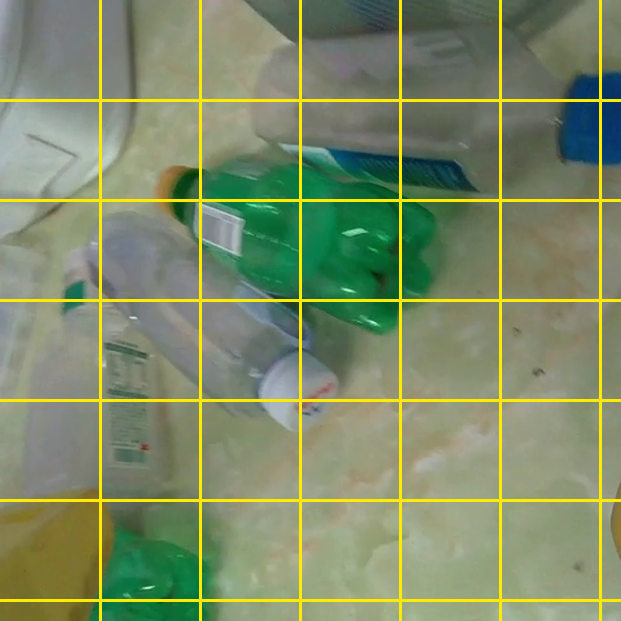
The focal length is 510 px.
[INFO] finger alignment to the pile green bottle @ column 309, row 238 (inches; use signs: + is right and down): -0.7, -0.6
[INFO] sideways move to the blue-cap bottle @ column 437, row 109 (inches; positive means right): 1.2
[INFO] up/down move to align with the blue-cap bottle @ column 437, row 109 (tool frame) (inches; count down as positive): -2.4
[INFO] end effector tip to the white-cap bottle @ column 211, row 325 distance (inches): 6.0
